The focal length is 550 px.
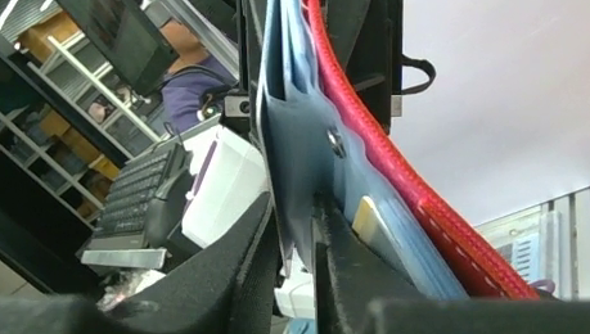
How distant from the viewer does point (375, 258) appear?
0.098 metres

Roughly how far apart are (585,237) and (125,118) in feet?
13.255

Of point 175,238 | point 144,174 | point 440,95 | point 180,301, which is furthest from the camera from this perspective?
point 144,174

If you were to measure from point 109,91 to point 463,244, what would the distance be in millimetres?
4370

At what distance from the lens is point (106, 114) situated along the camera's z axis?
4.310m

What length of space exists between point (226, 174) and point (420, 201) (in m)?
0.368

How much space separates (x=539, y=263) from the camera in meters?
0.684

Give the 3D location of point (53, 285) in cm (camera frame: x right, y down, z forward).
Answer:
(-172.3, 84.4, 407.8)

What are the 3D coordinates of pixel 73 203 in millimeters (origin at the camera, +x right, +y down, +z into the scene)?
(-1814, 295, 4653)

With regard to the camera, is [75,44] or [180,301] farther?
[75,44]

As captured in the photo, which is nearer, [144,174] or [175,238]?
[175,238]

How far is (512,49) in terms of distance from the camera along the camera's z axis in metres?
0.627

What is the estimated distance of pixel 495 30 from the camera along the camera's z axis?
62.1cm

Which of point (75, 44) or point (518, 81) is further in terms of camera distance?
point (75, 44)

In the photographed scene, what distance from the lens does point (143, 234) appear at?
698 millimetres

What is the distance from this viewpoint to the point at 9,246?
396.5 centimetres

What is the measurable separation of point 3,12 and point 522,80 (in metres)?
4.460

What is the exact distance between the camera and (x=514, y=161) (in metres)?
0.725

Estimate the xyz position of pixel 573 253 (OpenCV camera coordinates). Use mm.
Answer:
(335, 104, 653)

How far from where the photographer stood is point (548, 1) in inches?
22.72

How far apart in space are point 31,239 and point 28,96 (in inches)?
44.49

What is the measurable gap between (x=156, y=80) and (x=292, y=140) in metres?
0.636

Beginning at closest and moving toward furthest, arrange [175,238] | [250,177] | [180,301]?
[180,301] → [250,177] → [175,238]
